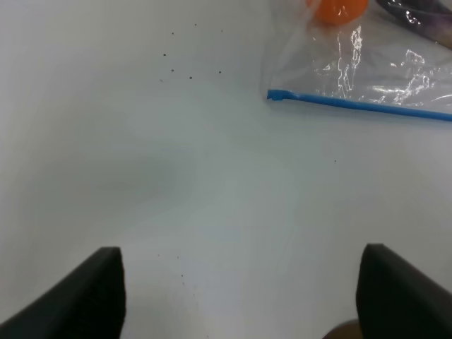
By how much, and which way, is the blue strip off to the side of the gripper? A rough figure will do.
Answer: right by 47 millimeters
What is the Euclidean distance from the gripper fingertips to the bag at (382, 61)? A rough figure will do.
Answer: around 416 millimeters
What's the along-axis gap between the gripper tips and the blue strip? A rough figure will do.
Answer: around 348 millimeters
